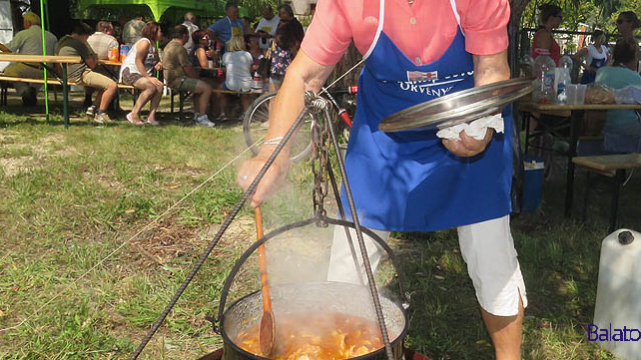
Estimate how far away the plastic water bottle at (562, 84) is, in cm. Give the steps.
Edge pixels: (563, 66), (562, 102)
Actual size ≈ 30.7 cm
Apparent size = √((563 - 562)² + (102 - 66)²) = 36 px
Focal length ≈ 570 px
Depth = focal length · actual size / apparent size = 570 · 30.7 / 36 = 486.1 cm
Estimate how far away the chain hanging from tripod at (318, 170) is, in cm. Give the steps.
Edge pixels: (318, 98), (322, 227)
Actual size ≈ 32.1 cm
Apparent size = √((322 - 318)² + (227 - 98)²) = 129 px
Depth = focal length · actual size / apparent size = 570 · 32.1 / 129 = 141.8 cm
